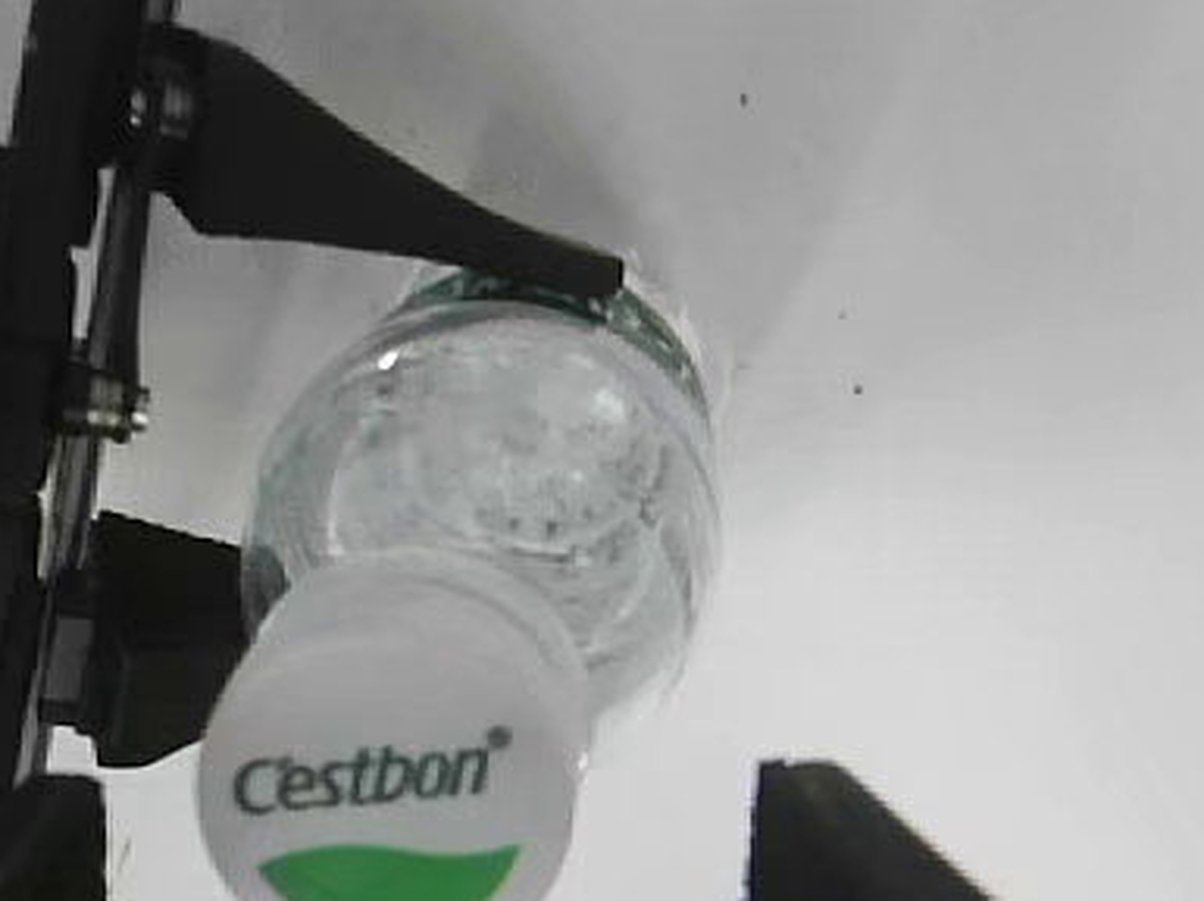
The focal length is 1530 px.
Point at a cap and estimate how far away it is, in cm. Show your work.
Location: (389, 808)
Opposite edges: (229, 686), (571, 832)
Size in pixels = √((571 − 229)² + (832 − 686)²) = 372 px
Actual size ≈ 2.9 cm
Distance = focal length × actual size / size in pixels = 1530 × 2.9 / 372 = 11.9 cm
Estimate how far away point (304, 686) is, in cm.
12.0
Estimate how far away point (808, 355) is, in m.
0.29
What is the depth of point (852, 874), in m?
0.10
